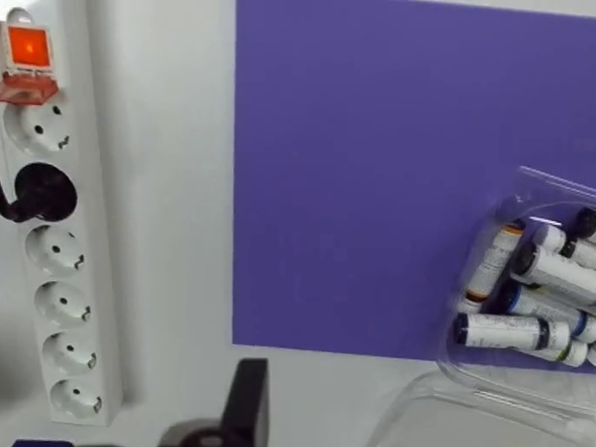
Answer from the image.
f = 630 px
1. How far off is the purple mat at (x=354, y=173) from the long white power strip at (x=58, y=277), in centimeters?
Around 21.9 cm.
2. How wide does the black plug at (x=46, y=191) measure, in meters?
Around 0.037 m.
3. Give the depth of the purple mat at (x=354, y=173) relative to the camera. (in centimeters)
Around 43.9 cm.
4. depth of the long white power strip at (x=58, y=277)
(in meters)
Around 0.441 m.
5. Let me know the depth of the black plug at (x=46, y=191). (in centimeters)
Around 40.1 cm.
